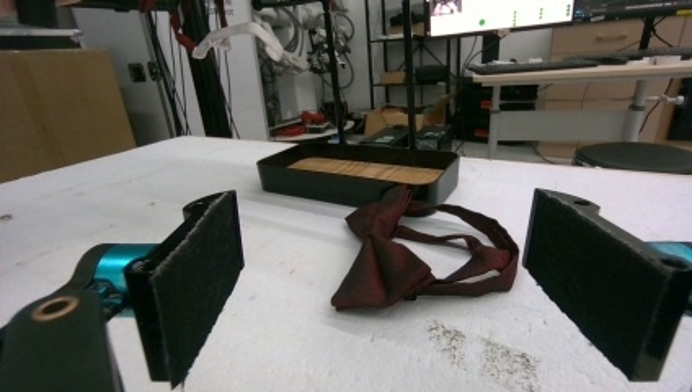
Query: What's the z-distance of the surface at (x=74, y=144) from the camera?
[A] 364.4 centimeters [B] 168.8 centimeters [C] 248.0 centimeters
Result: [B] 168.8 centimeters
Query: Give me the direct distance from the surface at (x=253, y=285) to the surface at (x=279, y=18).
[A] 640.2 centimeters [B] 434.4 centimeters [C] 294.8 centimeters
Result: [C] 294.8 centimeters
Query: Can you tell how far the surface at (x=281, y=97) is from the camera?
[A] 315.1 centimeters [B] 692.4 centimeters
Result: [A] 315.1 centimeters
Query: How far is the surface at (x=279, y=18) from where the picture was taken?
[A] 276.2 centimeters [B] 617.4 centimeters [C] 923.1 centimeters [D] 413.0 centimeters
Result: [A] 276.2 centimeters
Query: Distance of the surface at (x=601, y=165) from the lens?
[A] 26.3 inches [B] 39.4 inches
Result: [B] 39.4 inches
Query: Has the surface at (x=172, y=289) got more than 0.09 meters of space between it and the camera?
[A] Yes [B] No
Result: [B] No
